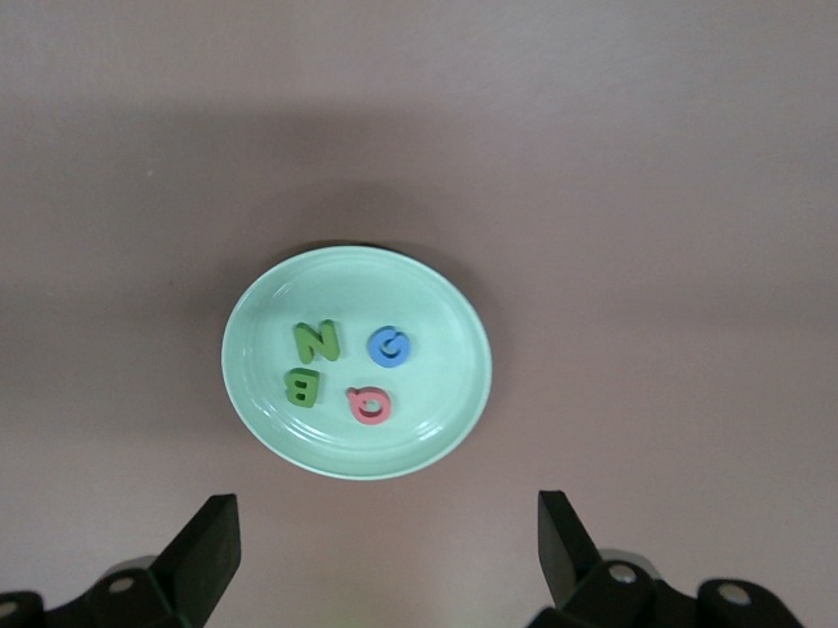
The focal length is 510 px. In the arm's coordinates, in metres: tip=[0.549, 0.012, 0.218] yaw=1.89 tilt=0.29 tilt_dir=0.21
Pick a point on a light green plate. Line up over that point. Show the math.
Light green plate: at (368, 288)
Going straight down, the gripper lands at: (412, 280)
Gap right in the picture ≈ -0.032 m
Gap up in the picture ≈ -0.007 m
Picture right, in the arm's axes = (cos(yaw), sin(yaw)) = (cos(1.89), sin(1.89)) = (-0.314, 0.949)
Picture up, in the arm's axes = (-sin(yaw), cos(yaw)) = (-0.949, -0.314)
Move = gap right × picture right + gap up × picture up = -0.032 × (-0.314, 0.949) + (-0.007) × (-0.949, -0.314) = (0.017, -0.028) m
Goal = tip + move = (0.549, 0.012) + (0.017, -0.028) = (0.566, -0.016) m
Length of the move = √(0.017² + (-0.028)²) = 0.033 m
Lined up before the move (within 0.02 m)? 0.033 ≥ 0.02, so no
